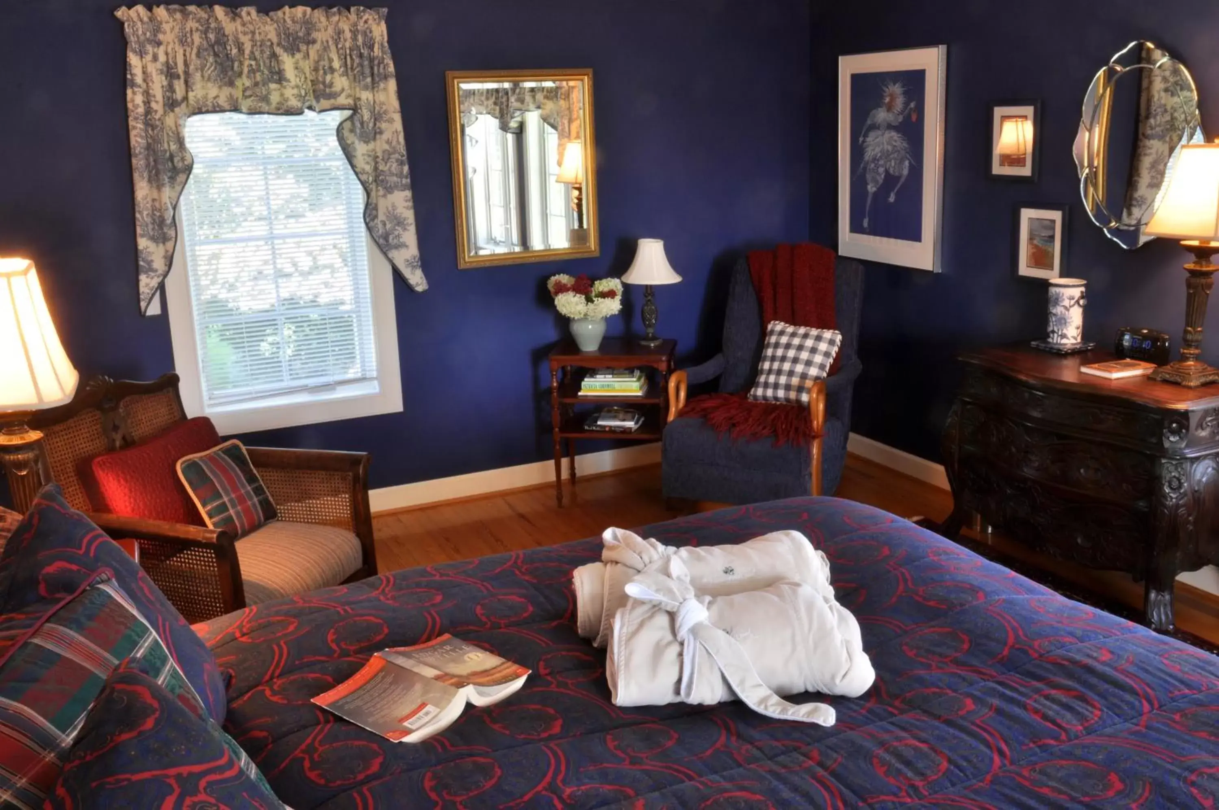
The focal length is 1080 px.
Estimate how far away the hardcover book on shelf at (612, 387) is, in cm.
477.7
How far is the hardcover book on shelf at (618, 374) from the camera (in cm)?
483.6
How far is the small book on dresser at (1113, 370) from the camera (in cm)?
356.8
